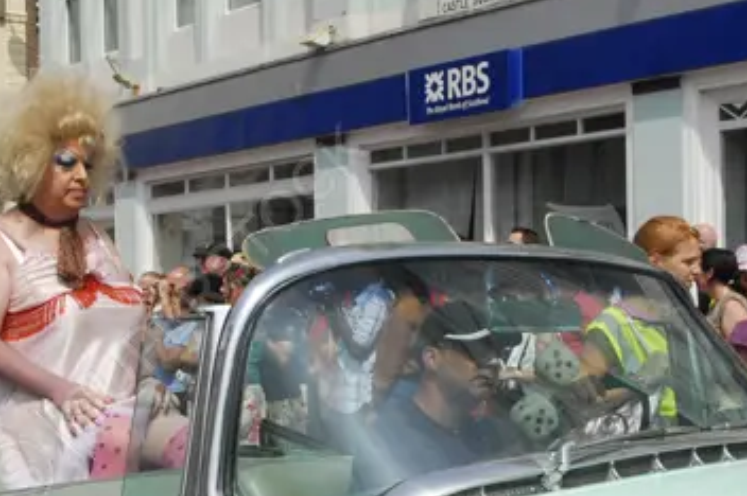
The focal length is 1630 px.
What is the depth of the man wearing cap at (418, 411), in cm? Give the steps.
Edges: (466, 302), (361, 489)
True span ≈ 36.2 cm
Span in pixels = √((466 - 361)² + (489 - 302)²) = 214 px
Distance from the camera = focal length × true span / span in pixels = 1630 × 36.2 / 214 = 275.7 cm
